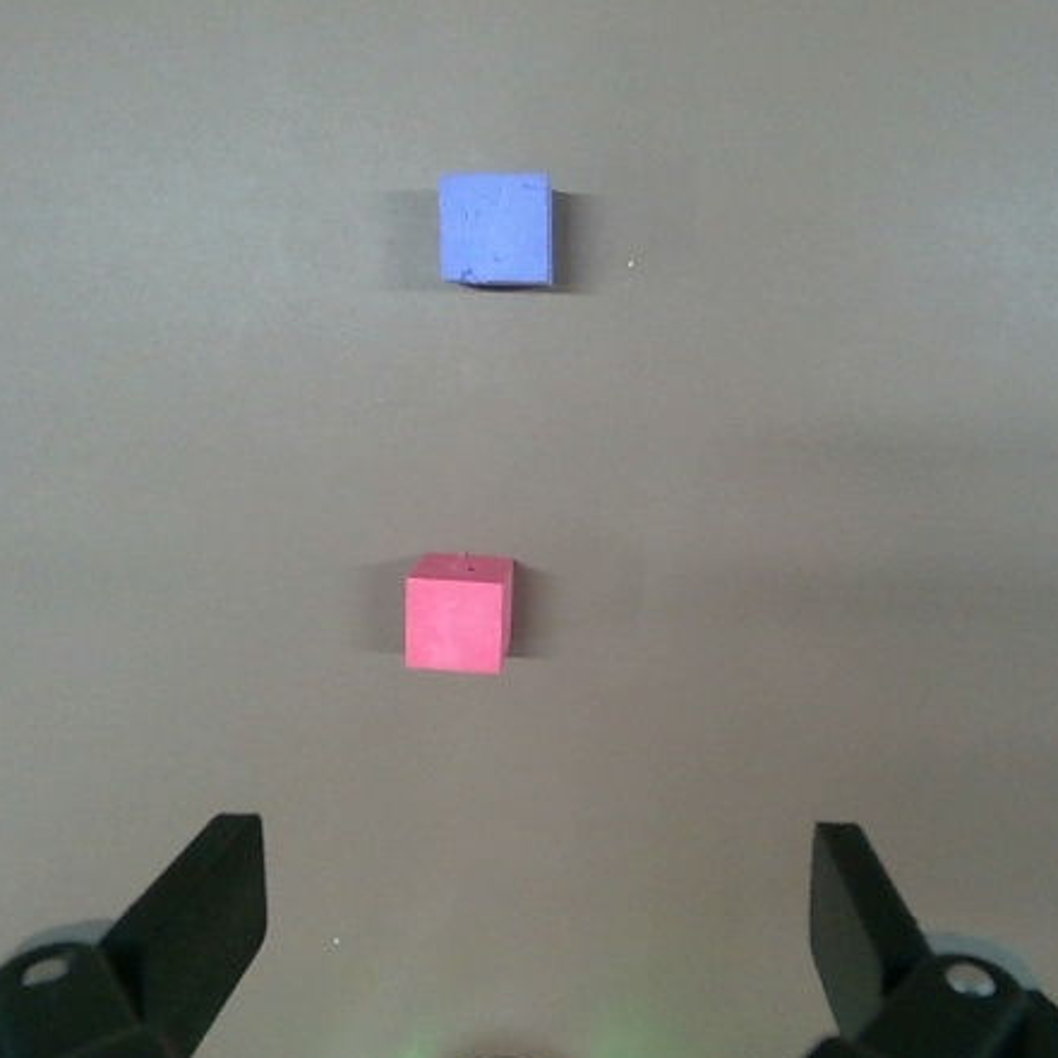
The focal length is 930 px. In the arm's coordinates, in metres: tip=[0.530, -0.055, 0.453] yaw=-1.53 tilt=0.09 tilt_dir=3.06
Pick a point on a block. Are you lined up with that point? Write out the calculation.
Block: pixel (497, 214)
Spot straight below the gripper: (589, 498)
Error right in the picture ~ -0.047 m
Error up in the picture ~ 0.172 m
Picture right, in the arm's axes = (cos(yaw), sin(yaw)) = (cos(-1.53), sin(-1.53)) = (0.041, -0.999)
Picture up, in the arm's axes = (-sin(yaw), cos(yaw)) = (0.999, 0.041)
Move = error right * picture right + error up * picture up = -0.047 * (0.041, -0.999) + 0.172 * (0.999, 0.041) = (0.170, 0.054) m
New position = tip + move = (0.530, -0.055) + (0.170, 0.054) = (0.700, -0.001) m
Distance to move = sqrt(0.170**2 + 0.054**2) = 0.178 m
Lined up (within 0.02 m)? 0.178 >= 0.02, so no
